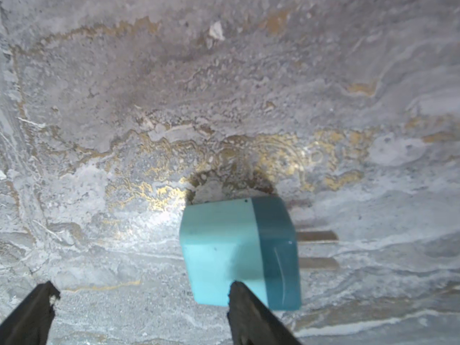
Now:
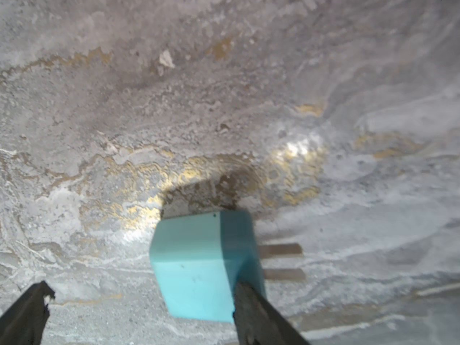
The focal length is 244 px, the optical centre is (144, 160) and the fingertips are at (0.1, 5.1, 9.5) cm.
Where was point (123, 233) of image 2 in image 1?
[149, 215]
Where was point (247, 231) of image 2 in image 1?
[283, 217]
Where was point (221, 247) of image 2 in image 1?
[257, 231]
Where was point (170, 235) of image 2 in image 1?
[200, 219]
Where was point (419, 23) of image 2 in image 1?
out of view
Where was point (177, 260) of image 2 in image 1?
[209, 243]
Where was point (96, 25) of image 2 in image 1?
out of view
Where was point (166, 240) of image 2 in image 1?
[196, 224]
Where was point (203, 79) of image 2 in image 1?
[253, 54]
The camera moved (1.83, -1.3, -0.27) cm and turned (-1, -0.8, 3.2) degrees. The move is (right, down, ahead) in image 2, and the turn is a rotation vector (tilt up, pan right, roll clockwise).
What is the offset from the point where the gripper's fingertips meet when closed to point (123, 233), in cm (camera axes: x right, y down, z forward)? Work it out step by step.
Match in image 1: (149, 215)
Lens distortion: small
With the camera's turn undone = (149, 215) rotated by (1, 0.8, -3.2) degrees = (155, 210)
Shift in x = 155 − 123 = 32 px
Pixels from centre = 155 − 144 = 11 px
Depth = (focal length × move right − pixels from centre × move ahead) ÷ shift = (244 × 1.83 − 11 × (-0.27)) ÷ 32 = (446.52 − (-2.97)) ÷ 32 = 449.49 ÷ 32 = 14.0 cm
Right of the camera ≈ -1.3 cm
Down from the camera ≈ 4.0 cm
From the fingertips = (right, down, depth) − fingertips = (-1.3, 4.0, 14.0) − (0.1, 5.1, 9.5) = (-1.4, -1.1, 4.5) cm
Between the fingers? no
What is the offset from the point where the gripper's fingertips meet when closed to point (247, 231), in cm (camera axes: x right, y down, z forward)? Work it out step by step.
Match in image 1: (283, 217)
Lens distortion: small
With the camera's turn undone = (283, 217) rotated by (1, 0.8, -3.2) degrees = (290, 205)
Shift in x = 290 − 247 = 43 px
Pixels from centre = 290 − 144 = 146 px
Depth = (focal length × move right − pixels from centre × move ahead) ÷ shift = (244 × 1.83 − 146 × (-0.27)) ÷ 43 = (446.52 − (-39.42)) ÷ 43 = 485.94 ÷ 43 = 11.3 cm
Right of the camera ≈ 4.8 cm
Down from the camera ≈ 3.1 cm
From the fingertips = (right, down, depth) − fingertips = (4.8, 3.1, 11.3) − (0.1, 5.1, 9.5) = (4.7, -2.0, 1.8) cm
Between the fingers? no
